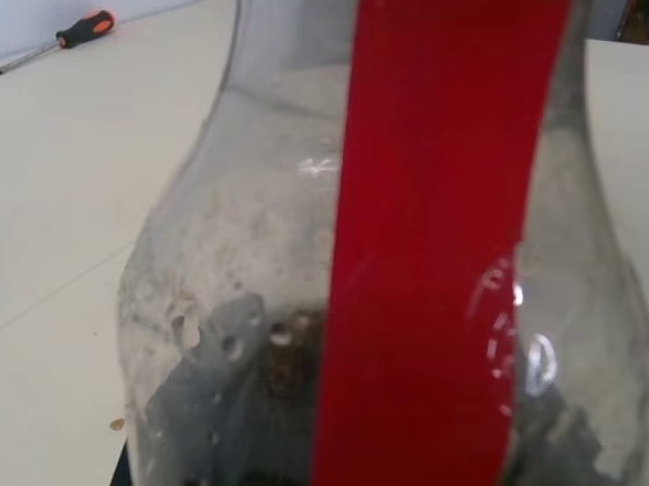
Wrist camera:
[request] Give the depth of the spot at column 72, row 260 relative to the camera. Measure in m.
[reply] 0.273 m.
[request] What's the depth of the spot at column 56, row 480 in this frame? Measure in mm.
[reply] 171 mm.
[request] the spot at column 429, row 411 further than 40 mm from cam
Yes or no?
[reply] Yes.
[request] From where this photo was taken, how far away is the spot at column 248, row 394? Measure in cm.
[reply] 8.1 cm.
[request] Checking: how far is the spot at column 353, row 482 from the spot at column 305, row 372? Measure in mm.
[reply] 45 mm.
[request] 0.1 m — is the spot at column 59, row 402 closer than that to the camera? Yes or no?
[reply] No.
